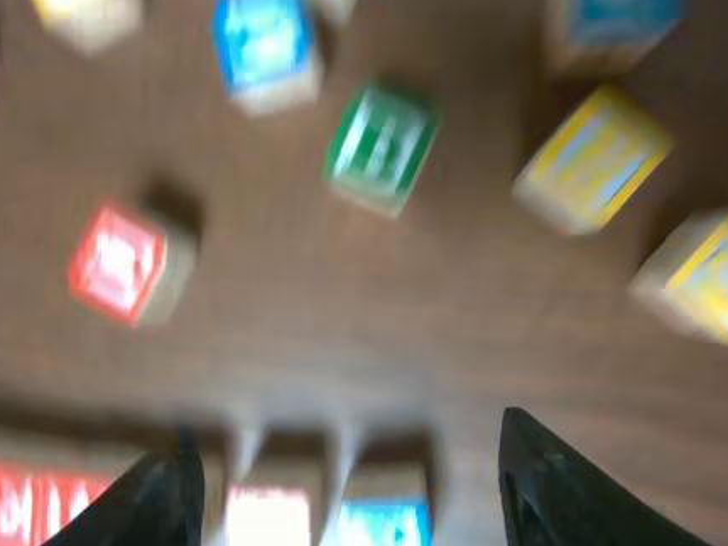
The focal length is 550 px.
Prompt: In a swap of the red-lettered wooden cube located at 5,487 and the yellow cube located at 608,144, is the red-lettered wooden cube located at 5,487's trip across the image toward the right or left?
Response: right

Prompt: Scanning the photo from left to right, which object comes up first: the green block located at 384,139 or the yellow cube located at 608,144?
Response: the green block

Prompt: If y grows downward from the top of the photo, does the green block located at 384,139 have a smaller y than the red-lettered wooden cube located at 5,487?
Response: yes

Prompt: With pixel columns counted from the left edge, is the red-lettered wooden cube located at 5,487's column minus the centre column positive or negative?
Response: negative

